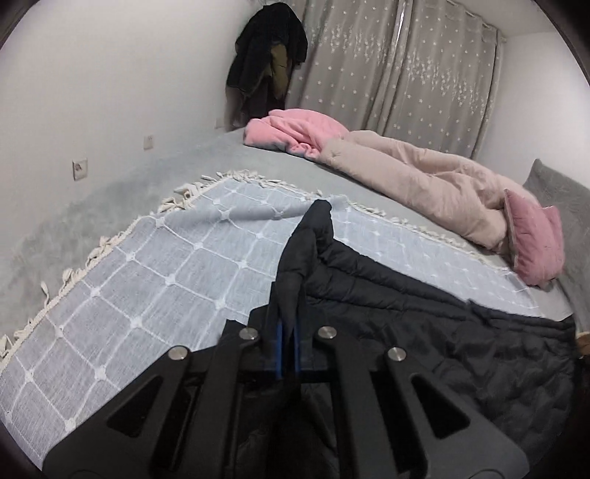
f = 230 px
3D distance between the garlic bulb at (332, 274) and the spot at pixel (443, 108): Garlic bulb not visible.
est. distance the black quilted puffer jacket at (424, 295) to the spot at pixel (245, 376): 26.6 cm.
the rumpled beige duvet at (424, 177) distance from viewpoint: 70.2 cm.
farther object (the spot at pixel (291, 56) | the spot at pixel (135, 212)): The spot at pixel (291, 56).
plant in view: No.
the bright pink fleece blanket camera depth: 83.0 cm.
